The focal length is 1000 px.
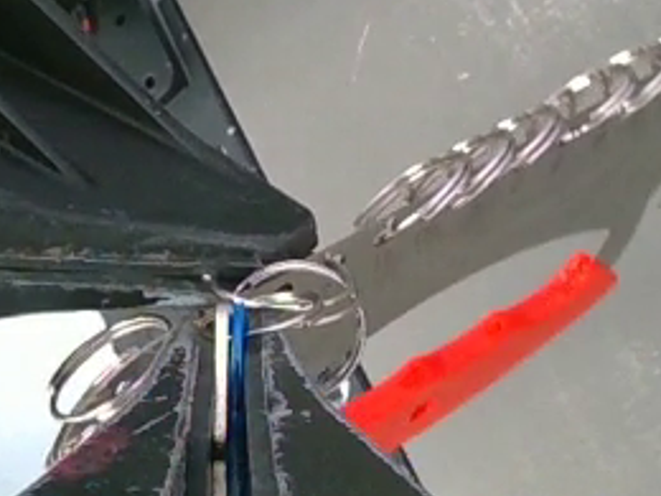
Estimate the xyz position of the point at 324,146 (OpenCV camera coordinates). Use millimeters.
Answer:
(-3, -45, 435)

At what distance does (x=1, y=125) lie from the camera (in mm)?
154

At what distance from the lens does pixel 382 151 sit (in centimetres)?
41.9

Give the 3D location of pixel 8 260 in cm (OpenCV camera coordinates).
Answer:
(-4.8, 0.2, 14.4)

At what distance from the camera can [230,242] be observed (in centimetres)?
15.1

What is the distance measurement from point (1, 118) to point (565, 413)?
0.903ft

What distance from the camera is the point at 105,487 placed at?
0.278 ft

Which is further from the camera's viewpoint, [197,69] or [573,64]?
[197,69]

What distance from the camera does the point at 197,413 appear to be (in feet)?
0.343

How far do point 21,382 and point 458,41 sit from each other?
29.2cm

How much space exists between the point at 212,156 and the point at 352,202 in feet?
0.862

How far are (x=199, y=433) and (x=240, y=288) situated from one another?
58 mm

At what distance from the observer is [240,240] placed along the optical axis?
0.152m

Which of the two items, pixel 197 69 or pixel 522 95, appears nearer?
pixel 522 95

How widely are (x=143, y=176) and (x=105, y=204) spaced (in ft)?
0.035

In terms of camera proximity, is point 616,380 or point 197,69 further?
point 197,69

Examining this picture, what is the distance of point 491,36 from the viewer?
39.5 centimetres

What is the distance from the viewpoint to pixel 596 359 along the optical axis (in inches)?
14.63

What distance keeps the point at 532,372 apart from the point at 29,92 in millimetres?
261

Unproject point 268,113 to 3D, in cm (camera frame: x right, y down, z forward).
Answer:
(-2.9, -6.1, 45.1)

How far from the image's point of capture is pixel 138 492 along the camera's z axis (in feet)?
0.274
